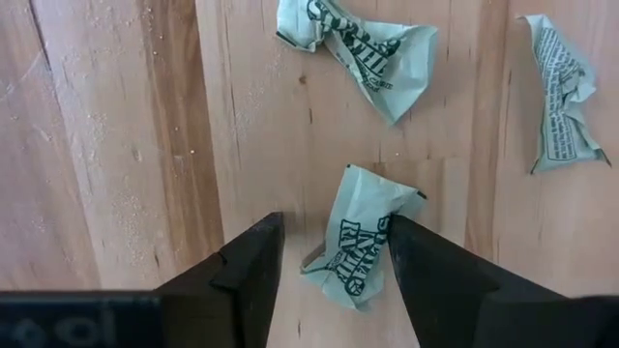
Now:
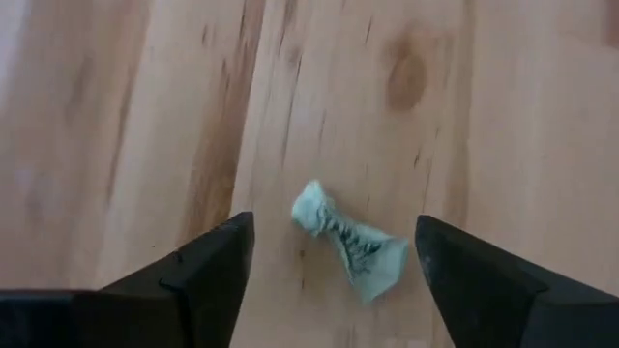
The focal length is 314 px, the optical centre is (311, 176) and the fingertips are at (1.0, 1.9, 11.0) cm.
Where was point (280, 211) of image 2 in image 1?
[262, 33]
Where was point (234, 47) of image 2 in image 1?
out of view
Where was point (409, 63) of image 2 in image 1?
out of view
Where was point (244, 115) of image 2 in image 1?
out of view
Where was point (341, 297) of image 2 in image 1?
[359, 120]
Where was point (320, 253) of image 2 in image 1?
[324, 74]
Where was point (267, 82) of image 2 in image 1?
out of view
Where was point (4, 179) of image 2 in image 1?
out of view
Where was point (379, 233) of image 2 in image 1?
[396, 27]
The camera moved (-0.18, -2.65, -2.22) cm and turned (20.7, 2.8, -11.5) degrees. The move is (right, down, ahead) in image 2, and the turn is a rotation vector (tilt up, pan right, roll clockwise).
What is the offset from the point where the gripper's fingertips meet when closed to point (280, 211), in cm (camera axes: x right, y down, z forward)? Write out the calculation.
Match in image 1: (262, 33)
Lens distortion: small
Corrected for the turn = (262, 33) rotated by (-20.7, -2.8, 11.5) degrees = (268, 147)
Shift in y = 147 - 211 = -64 px
Pixels from centre = 147 - 176 = -29 px
Depth = (focal length * move down - pixels from centre * move ahead) / shift = (314 * (-2.65) - (-29) * (-2.22)) / (-64) = (-832.1 - 64.38) / (-64) = -896.48 / (-64) = 14.0 cm
Right of the camera = (x - centre x) * depth / focal length = (280 - 311) * 14.0 / 314 = -1.4 cm
Down from the camera = (y - centre y) * depth / focal length = (211 - 176) * 14.0 / 314 = 1.6 cm
Offset = (right, down, depth) - fingertips = (-1.4, 1.6, 14.0) - (1.0, 1.9, 11.0) = (-2.4, -0.3, 3.0) cm
Between the fingers? no
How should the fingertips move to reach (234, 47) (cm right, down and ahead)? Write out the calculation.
Match in image 1: out of view, so can't triangulate
Estimated depth: about 13.8 cm
Right of the camera = (x - centre x) * depth / focal length = (234 - 311) * 13.8 / 314 = -3.4 cm
Down from the camera = (y - centre y) * depth / focal length = (47 - 176) * 13.8 / 314 = -5.7 cm
Offset = (right, down, depth) - fingertips = (-3.4, -5.7, 13.8) - (1.0, 1.9, 11.0) = (-4.4, -7.6, 2.8) cm
Between the fingers? no
